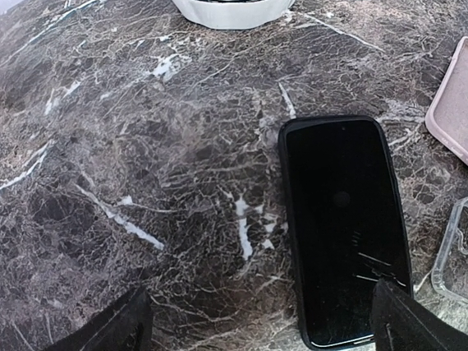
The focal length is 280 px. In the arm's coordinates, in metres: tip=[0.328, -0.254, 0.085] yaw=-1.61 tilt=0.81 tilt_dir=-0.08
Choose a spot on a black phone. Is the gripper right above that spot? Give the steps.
Black phone: at (347, 232)
Spot straight below the gripper: (257, 288)
Offset right in the picture ~ 0.055 m
Offset up in the picture ~ 0.032 m
Picture right, in the arm's axes = (cos(yaw), sin(yaw)) = (cos(-1.61), sin(-1.61)) = (-0.039, -0.999)
Picture up, in the arm's axes = (-sin(yaw), cos(yaw)) = (0.999, -0.039)
Move = offset right * picture right + offset up * picture up = 0.055 * (-0.039, -0.999) + 0.032 * (0.999, -0.039) = (0.030, -0.056) m
Target = tip + move = (0.328, -0.254) + (0.030, -0.056) = (0.358, -0.310) m
Length of the move = sqrt(0.030**2 + (-0.056)**2) = 0.064 m
Lined up (within 0.02 m)? 0.064 >= 0.02, so no
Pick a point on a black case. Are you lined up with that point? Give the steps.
Black case: at (313, 121)
Spot straight below the gripper: (257, 288)
Offset right in the picture ~ 0.038 m
Offset up in the picture ~ 0.107 m
Picture right, in the arm's axes = (cos(yaw), sin(yaw)) = (cos(-1.61), sin(-1.61)) = (-0.039, -0.999)
Picture up, in the arm's axes = (-sin(yaw), cos(yaw)) = (0.999, -0.039)
Move = offset right * picture right + offset up * picture up = 0.038 * (-0.039, -0.999) + 0.107 * (0.999, -0.039) = (0.105, -0.042) m
Target = tip + move = (0.328, -0.254) + (0.105, -0.042) = (0.433, -0.296) m
Length of the move = sqrt(0.105**2 + (-0.042)**2) = 0.113 m
Lined up (within 0.02 m)? 0.113 >= 0.02, so no
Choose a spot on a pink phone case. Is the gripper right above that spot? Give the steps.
Pink phone case: at (465, 118)
Spot straight below the gripper: (257, 288)
Offset right in the picture ~ 0.186 m
Offset up in the picture ~ 0.118 m
Picture right, in the arm's axes = (cos(yaw), sin(yaw)) = (cos(-1.61), sin(-1.61)) = (-0.039, -0.999)
Picture up, in the arm's axes = (-sin(yaw), cos(yaw)) = (0.999, -0.039)
Move = offset right * picture right + offset up * picture up = 0.186 * (-0.039, -0.999) + 0.118 * (0.999, -0.039) = (0.111, -0.190) m
Target = tip + move = (0.328, -0.254) + (0.111, -0.190) = (0.439, -0.444) m
Length of the move = sqrt(0.111**2 + (-0.190)**2) = 0.220 m
Lined up (within 0.02 m)? 0.220 >= 0.02, so no
